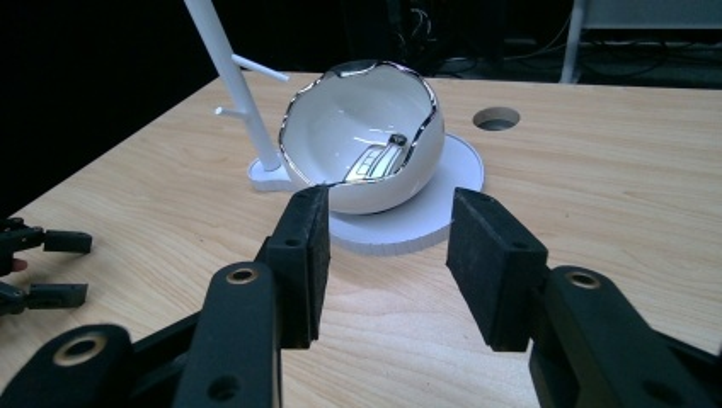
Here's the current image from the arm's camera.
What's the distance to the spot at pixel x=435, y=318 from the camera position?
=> The depth is 25.5 cm.
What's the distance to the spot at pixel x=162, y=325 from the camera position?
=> The depth is 30.6 cm.
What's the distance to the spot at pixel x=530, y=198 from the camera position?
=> The depth is 31.6 cm.
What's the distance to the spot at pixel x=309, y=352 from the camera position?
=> The depth is 25.9 cm.
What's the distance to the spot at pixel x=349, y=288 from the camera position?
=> The depth is 29.0 cm.
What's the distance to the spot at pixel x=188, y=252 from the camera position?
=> The depth is 36.4 cm.
